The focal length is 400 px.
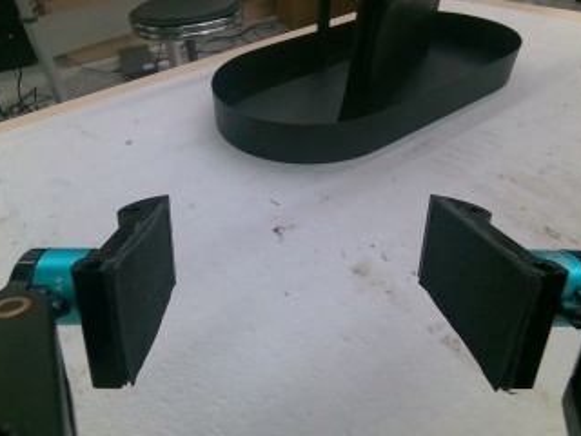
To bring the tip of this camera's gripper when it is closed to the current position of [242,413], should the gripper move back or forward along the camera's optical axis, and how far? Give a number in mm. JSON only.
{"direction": "forward", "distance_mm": 35}

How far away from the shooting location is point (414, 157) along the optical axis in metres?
0.276

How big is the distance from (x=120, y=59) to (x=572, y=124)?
2257 mm

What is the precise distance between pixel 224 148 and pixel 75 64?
230.3cm

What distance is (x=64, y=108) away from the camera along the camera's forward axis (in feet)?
1.219

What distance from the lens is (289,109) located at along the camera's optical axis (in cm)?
33.4

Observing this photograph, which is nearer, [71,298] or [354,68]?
[71,298]

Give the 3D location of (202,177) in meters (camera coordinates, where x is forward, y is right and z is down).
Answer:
(0.264, -0.060, -0.028)

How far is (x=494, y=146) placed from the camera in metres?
0.284

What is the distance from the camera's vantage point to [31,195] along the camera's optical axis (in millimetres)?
254

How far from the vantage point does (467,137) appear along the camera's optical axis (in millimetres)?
293

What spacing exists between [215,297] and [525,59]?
39.3 centimetres

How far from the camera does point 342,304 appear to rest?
0.186m

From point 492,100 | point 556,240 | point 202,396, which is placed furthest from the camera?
point 492,100

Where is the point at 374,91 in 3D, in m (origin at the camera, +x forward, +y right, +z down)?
(0.288, 0.060, -0.091)

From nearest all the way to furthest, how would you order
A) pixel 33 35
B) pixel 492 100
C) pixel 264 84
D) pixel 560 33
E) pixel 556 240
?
pixel 556 240 < pixel 492 100 < pixel 264 84 < pixel 560 33 < pixel 33 35

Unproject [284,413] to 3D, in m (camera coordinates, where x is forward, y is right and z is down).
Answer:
(0.149, -0.003, 0.074)

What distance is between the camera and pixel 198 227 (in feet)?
0.743

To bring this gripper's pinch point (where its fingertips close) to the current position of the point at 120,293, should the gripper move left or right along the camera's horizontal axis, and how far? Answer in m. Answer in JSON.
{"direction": "left", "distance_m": 0.034}

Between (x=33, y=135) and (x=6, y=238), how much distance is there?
0.133m

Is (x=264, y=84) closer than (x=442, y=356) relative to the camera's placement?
No

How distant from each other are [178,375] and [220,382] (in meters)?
0.018

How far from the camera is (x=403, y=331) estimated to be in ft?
0.575

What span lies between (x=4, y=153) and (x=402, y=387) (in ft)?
1.071

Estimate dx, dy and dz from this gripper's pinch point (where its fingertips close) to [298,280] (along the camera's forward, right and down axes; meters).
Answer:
(0.083, 0.002, 0.024)

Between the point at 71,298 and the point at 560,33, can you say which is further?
the point at 560,33

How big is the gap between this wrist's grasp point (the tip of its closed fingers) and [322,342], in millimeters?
75
